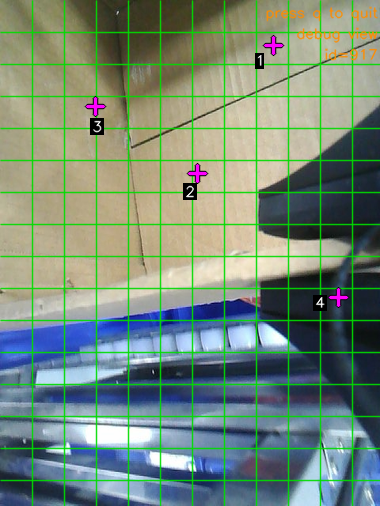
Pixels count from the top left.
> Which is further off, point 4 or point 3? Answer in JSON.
{"value": "point 3"}
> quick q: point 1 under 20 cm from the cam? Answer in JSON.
{"value": false}
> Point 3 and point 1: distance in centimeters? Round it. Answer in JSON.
{"value_cm": 15}
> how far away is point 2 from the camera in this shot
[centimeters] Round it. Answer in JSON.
{"value_cm": 34}
